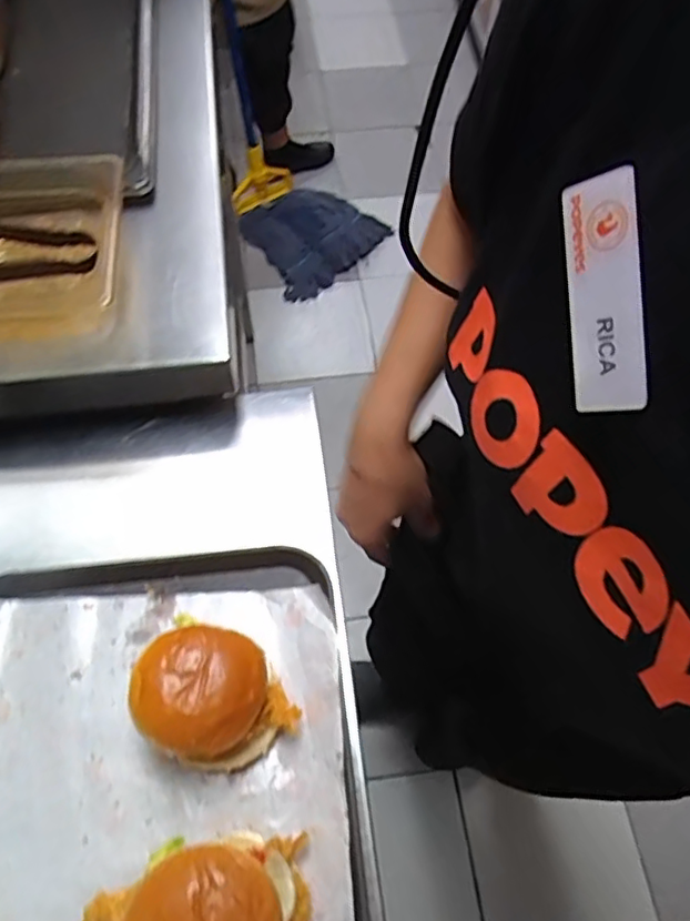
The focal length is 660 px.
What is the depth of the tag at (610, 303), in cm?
21.9
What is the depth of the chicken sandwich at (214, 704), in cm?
47.8
